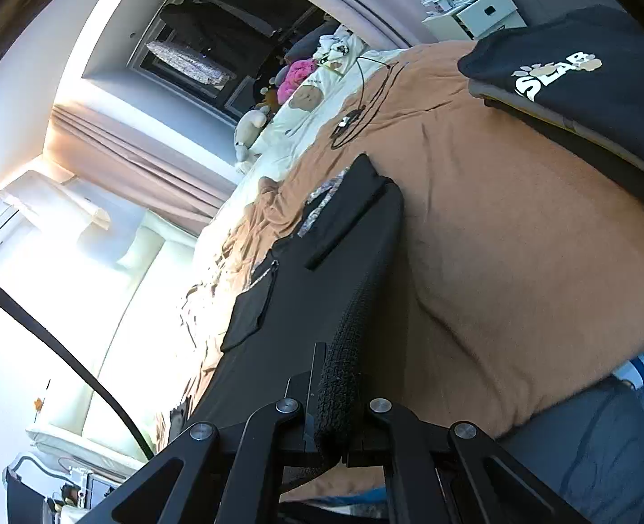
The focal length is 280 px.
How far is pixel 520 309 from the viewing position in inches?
6.54

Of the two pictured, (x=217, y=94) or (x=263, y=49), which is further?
(x=217, y=94)

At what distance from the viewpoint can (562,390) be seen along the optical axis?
111mm

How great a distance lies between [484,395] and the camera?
6.11 inches

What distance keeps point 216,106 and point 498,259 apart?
9.783 feet

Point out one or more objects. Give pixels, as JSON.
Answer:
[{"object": "black garment", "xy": [317, 286]}, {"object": "brown blanket", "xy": [515, 257]}, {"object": "cable", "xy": [362, 111]}]

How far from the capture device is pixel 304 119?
1595mm

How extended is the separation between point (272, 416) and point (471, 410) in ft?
0.51

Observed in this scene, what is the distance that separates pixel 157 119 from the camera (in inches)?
68.33

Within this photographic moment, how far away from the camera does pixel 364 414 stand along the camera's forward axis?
0.08m

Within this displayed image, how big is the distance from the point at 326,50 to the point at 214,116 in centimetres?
145.1

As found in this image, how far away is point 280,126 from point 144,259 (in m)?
1.28

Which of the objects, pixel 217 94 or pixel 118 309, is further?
pixel 217 94

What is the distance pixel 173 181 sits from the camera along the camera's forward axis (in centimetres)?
190.8

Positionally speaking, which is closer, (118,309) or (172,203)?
(118,309)

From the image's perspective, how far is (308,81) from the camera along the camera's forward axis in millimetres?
1466

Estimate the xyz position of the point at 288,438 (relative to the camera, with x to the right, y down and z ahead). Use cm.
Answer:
(-1.0, 5.1, 7.0)

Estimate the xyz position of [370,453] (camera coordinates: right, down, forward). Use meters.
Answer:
(0.013, 0.054, 0.065)
